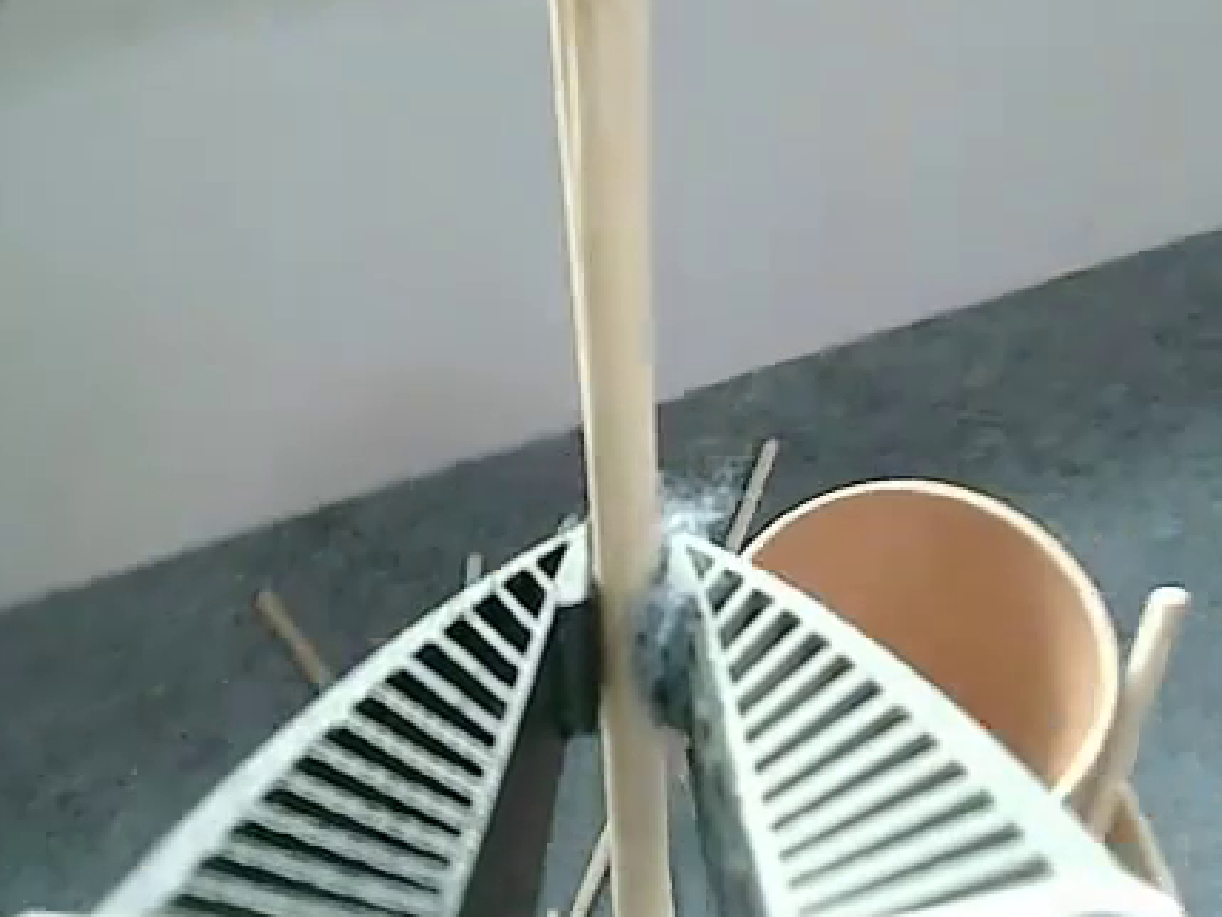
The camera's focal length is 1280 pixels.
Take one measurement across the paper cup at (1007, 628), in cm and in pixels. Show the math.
Real span ≈ 6.5 cm
Edges: (827, 494), (1114, 708)
Span in pixels = √((1114 − 827)² + (708 − 494)²) = 358 px
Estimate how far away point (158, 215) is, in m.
0.41
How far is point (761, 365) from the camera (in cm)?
53.9
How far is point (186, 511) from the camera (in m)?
0.49
